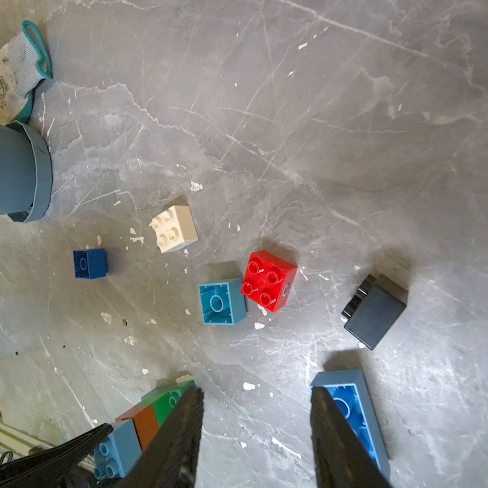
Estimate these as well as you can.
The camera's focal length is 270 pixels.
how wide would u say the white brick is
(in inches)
1.4
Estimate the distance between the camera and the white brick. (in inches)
9.6
